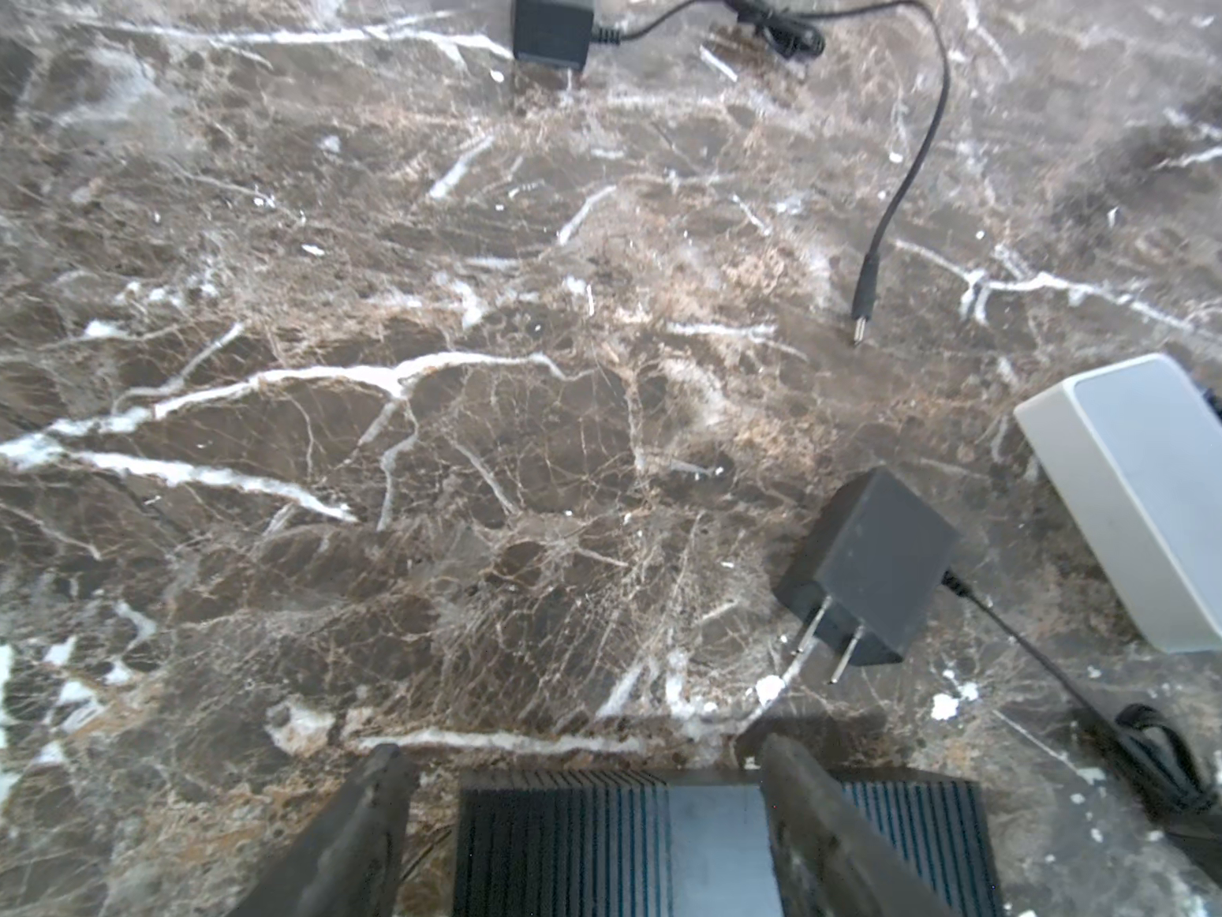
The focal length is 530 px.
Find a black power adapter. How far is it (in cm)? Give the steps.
Location: (860, 580)
Opposite edges: (826, 643), (916, 495)
Size in the image = √((916 − 826)² + (643 − 495)²) = 173 px
Physical size ≈ 5.4 cm
Distance from the camera = focal length × physical size ÷ size in the image = 530 × 5.4 ÷ 173 = 16.5 cm
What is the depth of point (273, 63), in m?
0.22
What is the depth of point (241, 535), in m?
0.16
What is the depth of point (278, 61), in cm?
22.1
